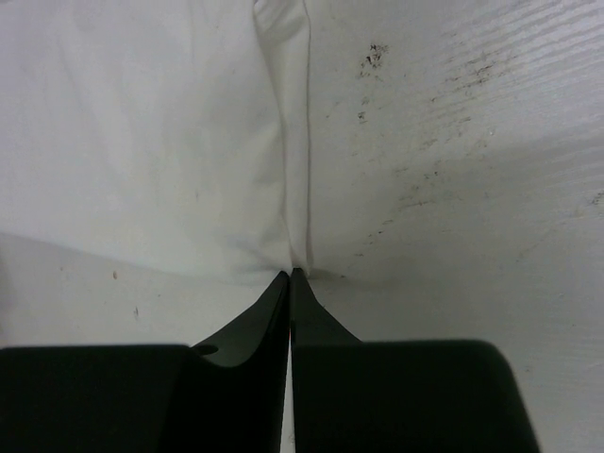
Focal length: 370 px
Please estimate how far the spot at pixel <528, 258> lies from the spot at pixel <107, 249>.
A: 221 millimeters
B: 375 millimeters
C: 131 millimeters
D: 635 millimeters
A
Estimate the distance between the camera and the spot at pixel <107, 249>.
A: 226 millimeters
B: 484 millimeters
A
How far is the spot at pixel <295, 298> from me, looking through this camera?
A: 111 millimeters
B: 218 millimeters
C: 428 millimeters
A
I need to know: is the spot at pixel <221, 146> nearer the camera than the spot at pixel <424, 153> is?
A: No
B: Yes
A
Please determine how far apart the spot at pixel <460, 43> and the spot at pixel <295, 298> are.
A: 87 millimeters
B: 52 millimeters
C: 31 millimeters
A
Tell me the distance from the viewpoint to the spot at pixel <259, 143>.
A: 283 millimeters
B: 147 millimeters
B
